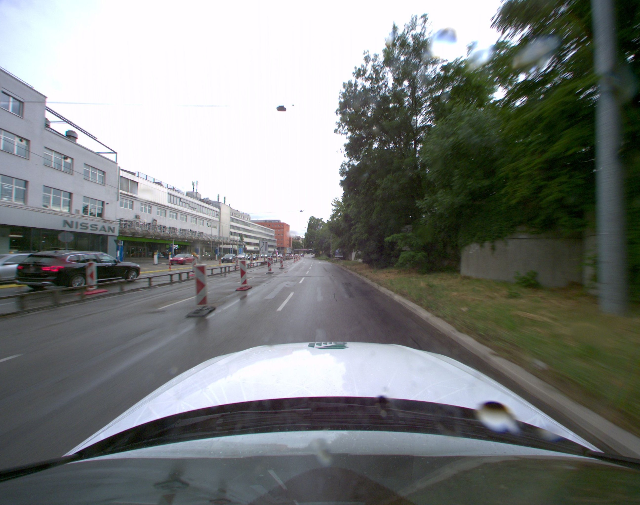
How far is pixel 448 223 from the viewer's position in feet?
31.4

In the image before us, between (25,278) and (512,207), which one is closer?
(512,207)

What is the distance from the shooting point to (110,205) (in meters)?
32.1

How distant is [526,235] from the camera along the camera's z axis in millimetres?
7574

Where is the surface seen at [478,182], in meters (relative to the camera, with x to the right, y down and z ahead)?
(5.33, -2.34, 8.32)

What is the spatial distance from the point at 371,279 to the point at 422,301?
6.18 m

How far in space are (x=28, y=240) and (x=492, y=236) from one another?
36.8 metres

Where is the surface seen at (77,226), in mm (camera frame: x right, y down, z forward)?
(-28096, -2729, 27268)

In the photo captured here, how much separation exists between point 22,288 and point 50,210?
2403 cm

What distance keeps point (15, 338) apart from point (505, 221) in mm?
12674

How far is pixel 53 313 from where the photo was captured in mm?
6528

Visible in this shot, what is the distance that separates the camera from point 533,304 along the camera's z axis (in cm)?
480

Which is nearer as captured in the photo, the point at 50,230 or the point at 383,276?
the point at 383,276

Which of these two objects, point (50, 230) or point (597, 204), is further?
point (50, 230)

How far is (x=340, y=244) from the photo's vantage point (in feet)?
129

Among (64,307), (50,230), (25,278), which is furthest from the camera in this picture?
(50,230)

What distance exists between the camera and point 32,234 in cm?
2280

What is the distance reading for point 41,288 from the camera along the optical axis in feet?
29.7

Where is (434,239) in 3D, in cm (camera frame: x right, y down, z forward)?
(572, -61, 1248)

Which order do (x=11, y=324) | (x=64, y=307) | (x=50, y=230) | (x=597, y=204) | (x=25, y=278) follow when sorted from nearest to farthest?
1. (x=597, y=204)
2. (x=11, y=324)
3. (x=64, y=307)
4. (x=25, y=278)
5. (x=50, y=230)

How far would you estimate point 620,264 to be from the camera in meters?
4.78

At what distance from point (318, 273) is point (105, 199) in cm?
3194

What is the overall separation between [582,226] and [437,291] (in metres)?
3.52
